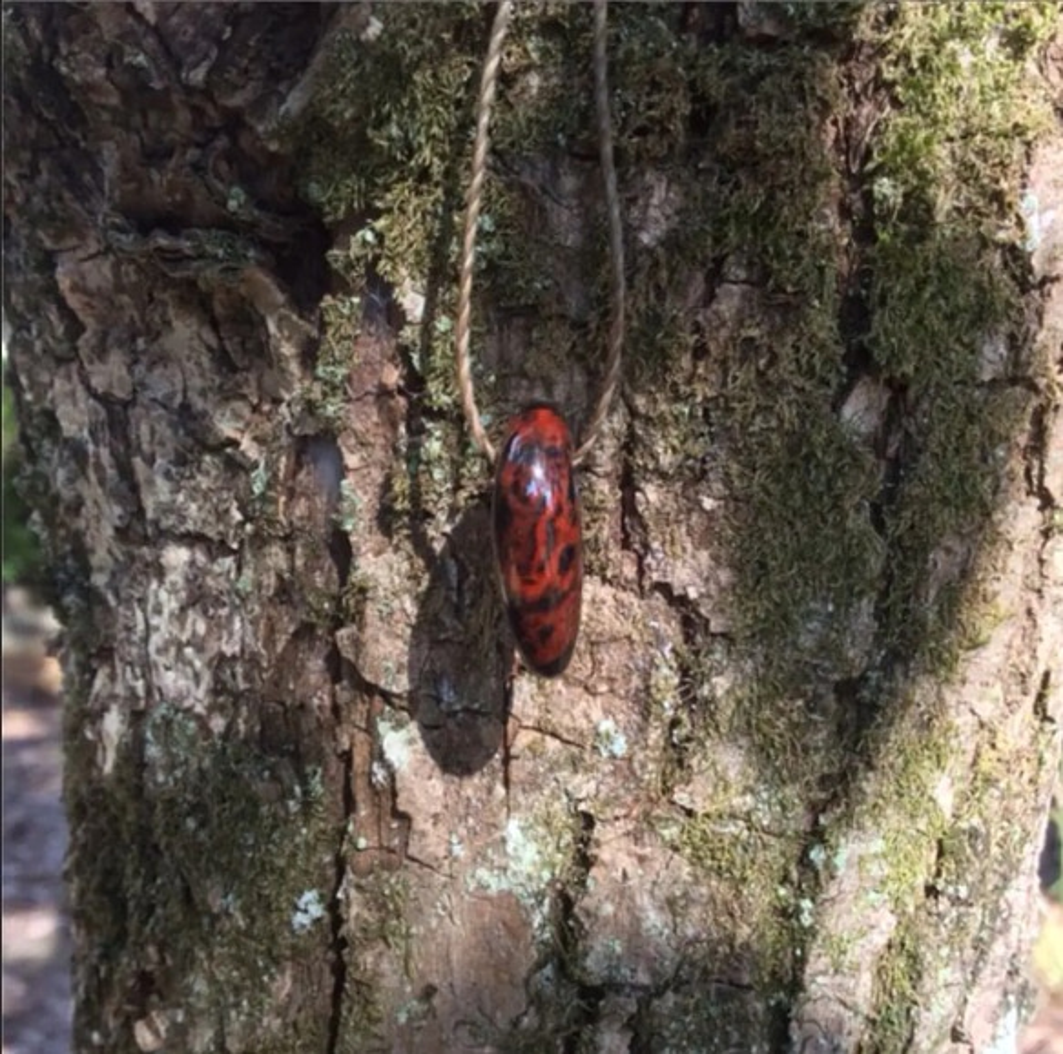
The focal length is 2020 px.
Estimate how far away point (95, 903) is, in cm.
40.1
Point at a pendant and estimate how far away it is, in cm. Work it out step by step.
Pixel: (540, 538)
Endpoints: (533, 403), (547, 673)
Size in the image = sqrt((547 - 533)^2 + (673 - 403)^2) = 270 px
Physical size: about 4.4 cm
Depth = focal length * physical size / size in the image = 2020 * 4.4 / 270 = 32.9 cm
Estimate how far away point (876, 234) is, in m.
0.330
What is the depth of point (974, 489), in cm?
34.1
